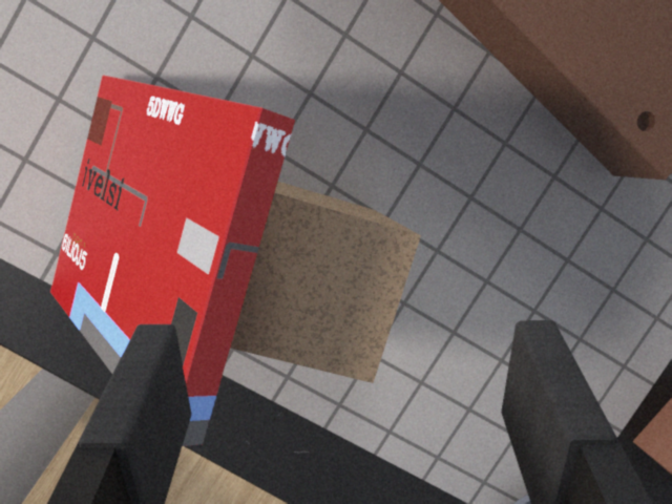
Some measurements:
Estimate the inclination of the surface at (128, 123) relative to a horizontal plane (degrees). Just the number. 57
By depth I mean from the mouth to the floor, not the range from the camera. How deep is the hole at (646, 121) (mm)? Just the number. 4
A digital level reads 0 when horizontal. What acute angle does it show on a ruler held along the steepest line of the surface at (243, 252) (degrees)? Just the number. 33
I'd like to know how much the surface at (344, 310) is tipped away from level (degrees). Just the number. 0
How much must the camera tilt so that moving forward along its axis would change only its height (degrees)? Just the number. 12
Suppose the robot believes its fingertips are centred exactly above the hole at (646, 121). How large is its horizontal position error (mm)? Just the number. 153
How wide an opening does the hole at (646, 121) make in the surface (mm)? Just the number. 8
